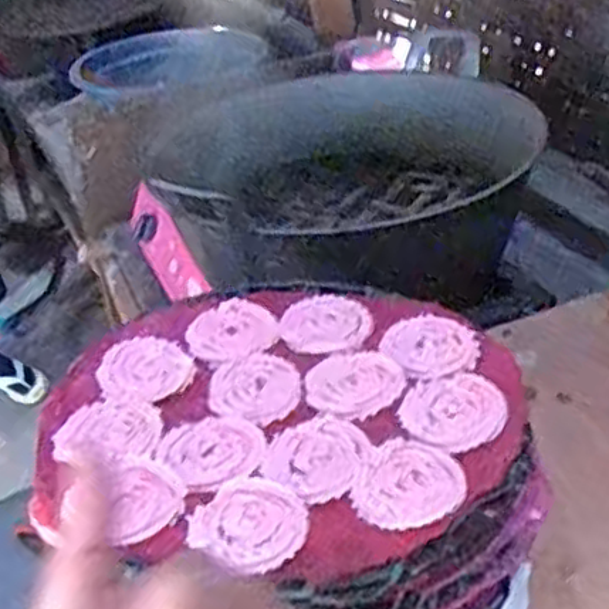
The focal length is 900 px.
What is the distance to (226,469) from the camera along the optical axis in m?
0.61

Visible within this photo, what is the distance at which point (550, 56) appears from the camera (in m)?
1.44

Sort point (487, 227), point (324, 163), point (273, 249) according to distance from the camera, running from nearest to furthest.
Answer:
1. point (273, 249)
2. point (487, 227)
3. point (324, 163)

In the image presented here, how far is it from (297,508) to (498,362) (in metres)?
0.22

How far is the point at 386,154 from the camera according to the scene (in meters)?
1.18

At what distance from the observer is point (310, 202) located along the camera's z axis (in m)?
1.16

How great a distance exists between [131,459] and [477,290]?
0.54 metres

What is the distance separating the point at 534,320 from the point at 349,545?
0.44 m

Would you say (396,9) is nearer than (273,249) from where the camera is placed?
No

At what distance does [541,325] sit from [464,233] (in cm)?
14.9

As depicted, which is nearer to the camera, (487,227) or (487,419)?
(487,419)

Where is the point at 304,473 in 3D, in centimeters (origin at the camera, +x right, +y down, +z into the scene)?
(0.0, 11.3, 60.8)

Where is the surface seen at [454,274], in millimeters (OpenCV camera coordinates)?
(169, -34, 1004)

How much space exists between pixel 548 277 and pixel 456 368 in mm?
457

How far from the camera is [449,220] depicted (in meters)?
0.96

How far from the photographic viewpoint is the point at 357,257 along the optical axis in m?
0.93

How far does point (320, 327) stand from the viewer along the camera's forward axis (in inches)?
29.62

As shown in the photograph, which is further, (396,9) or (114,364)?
(396,9)

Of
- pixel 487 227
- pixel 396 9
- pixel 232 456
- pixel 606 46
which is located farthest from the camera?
pixel 396 9

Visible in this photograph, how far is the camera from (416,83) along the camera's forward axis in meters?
1.18

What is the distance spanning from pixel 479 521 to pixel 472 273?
1.595 feet

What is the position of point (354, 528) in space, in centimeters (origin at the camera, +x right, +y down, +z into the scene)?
(3.1, 13.8, 55.8)

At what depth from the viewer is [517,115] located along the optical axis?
1.18 m
